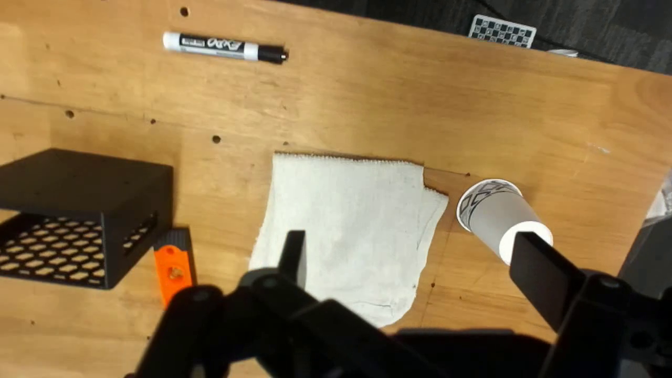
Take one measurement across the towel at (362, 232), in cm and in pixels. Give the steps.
True size ≈ 20.8 cm
Opposite edges: (268, 200), (427, 255)
Size in the image = √((427 - 268)² + (255 - 200)²) = 168 px
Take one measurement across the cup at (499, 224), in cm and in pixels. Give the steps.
True size ≈ 6.2 cm
Opposite edges: (480, 240), (528, 203)
Size in the image = √((528 - 480)² + (240 - 203)²) = 61 px
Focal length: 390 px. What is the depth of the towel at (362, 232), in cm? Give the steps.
Depth = focal length · true size / size in the image = 390 · 20.8 / 168 = 48.3 cm
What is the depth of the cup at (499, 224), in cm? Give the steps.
Depth = focal length · true size / size in the image = 390 · 6.2 / 61 = 39.6 cm
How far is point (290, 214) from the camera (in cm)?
45.9
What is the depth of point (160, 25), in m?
0.389
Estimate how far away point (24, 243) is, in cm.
37.6
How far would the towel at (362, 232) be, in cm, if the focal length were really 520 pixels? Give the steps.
Depth = focal length · true size / size in the image = 520 · 20.8 / 168 = 64.4 cm
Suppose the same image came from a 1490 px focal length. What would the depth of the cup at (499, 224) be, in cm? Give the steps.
Depth = focal length · true size / size in the image = 1490 · 6.2 / 61 = 151.4 cm
